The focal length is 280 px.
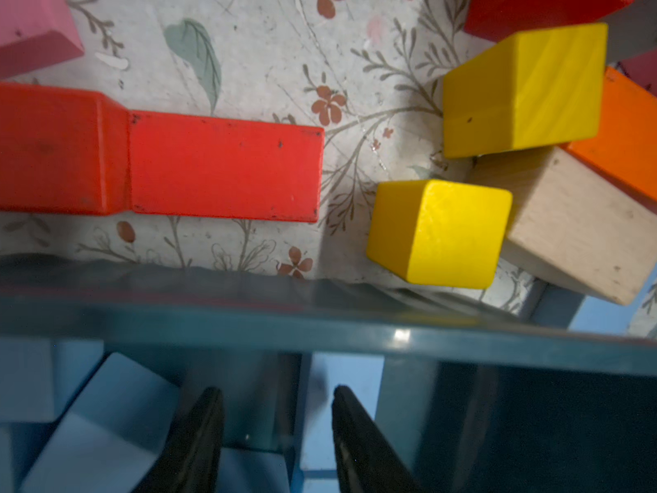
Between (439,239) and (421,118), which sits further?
(421,118)

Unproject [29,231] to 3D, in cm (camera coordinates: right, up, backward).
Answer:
(-9.7, 0.4, -7.5)

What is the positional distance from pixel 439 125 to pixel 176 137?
91 mm

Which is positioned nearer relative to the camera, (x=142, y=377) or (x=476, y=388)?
(x=142, y=377)

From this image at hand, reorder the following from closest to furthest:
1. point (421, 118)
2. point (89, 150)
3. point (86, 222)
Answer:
point (89, 150)
point (86, 222)
point (421, 118)

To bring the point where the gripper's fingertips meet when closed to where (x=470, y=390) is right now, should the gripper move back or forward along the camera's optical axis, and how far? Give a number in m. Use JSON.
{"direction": "forward", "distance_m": 0.040}

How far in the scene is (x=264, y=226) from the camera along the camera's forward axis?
0.319 feet

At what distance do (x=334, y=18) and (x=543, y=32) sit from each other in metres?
0.057

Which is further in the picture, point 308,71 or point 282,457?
point 282,457

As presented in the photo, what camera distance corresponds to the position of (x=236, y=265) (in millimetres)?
95

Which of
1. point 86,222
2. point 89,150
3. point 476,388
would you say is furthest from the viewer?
point 476,388

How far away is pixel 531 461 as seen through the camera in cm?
11.9

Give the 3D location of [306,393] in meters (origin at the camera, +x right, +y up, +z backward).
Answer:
(-0.009, -0.051, -0.102)

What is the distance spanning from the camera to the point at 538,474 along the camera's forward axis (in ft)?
0.386

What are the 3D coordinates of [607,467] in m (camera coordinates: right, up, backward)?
(0.085, -0.064, -0.101)

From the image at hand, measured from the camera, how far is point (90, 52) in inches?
2.85

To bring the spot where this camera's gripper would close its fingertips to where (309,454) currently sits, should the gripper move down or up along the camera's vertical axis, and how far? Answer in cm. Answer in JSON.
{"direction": "down", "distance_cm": 2.5}

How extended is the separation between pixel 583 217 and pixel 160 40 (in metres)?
0.140

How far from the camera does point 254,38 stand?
8.5 cm

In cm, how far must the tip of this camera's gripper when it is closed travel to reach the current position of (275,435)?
3.2

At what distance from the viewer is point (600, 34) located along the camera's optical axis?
0.086 meters

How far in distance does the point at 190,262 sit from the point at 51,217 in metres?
0.046

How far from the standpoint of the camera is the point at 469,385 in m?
0.134

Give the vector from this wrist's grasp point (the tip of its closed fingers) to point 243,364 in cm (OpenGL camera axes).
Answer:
(-1.8, 0.7, -0.9)

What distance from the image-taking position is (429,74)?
103 mm

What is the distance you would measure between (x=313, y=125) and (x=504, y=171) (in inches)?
2.63

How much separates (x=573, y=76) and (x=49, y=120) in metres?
0.135
